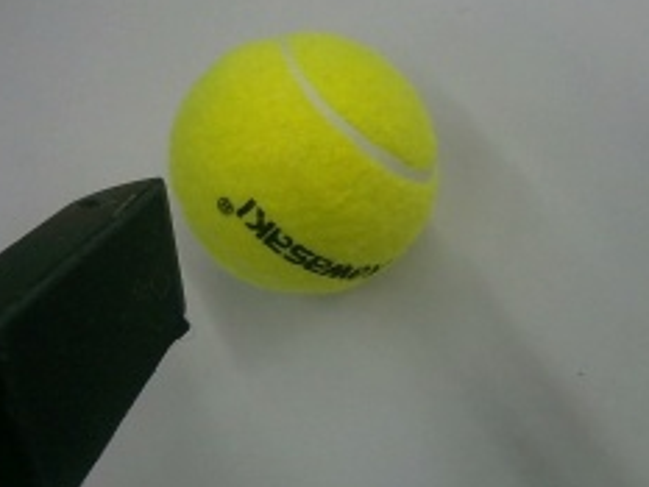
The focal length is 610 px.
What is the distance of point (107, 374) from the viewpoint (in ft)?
0.263

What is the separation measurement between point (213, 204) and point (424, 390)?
7.5 cm

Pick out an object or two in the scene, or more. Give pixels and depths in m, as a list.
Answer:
- ball (305,162): 0.128 m

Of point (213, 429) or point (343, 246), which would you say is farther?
point (213, 429)

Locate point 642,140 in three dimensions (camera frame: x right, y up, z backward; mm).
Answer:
(103, 33, -181)

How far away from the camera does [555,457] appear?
0.149 metres

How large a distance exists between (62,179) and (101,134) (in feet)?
0.065

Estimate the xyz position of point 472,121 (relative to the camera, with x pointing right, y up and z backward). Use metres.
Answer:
(0.050, 0.041, -0.196)

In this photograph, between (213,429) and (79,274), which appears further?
(213,429)

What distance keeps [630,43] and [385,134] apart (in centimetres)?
12.5

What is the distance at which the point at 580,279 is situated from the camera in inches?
6.55

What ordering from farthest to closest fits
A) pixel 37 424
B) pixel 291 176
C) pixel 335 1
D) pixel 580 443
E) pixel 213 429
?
pixel 335 1 → pixel 213 429 → pixel 580 443 → pixel 291 176 → pixel 37 424

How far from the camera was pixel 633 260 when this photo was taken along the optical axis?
166mm

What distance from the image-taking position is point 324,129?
0.421ft

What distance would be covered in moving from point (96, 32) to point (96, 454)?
203 mm

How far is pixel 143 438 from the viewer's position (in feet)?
0.563

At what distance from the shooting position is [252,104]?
0.430ft

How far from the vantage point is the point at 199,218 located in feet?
0.465
